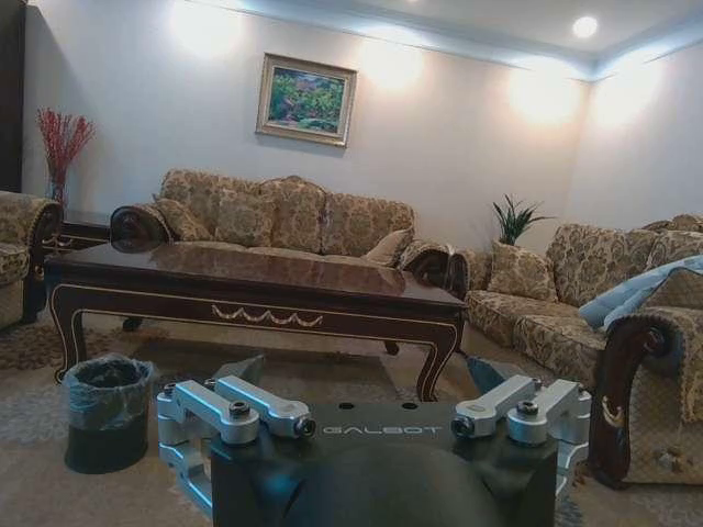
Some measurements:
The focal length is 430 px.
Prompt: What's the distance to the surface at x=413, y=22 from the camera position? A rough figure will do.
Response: 366 cm

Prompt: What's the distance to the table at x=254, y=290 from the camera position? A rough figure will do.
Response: 174 cm

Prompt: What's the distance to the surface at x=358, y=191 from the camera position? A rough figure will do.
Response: 383 cm

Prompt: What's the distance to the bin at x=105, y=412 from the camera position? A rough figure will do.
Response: 121 cm

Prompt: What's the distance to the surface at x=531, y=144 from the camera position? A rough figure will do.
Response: 398 cm

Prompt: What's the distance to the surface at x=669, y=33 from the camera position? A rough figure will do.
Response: 322 cm

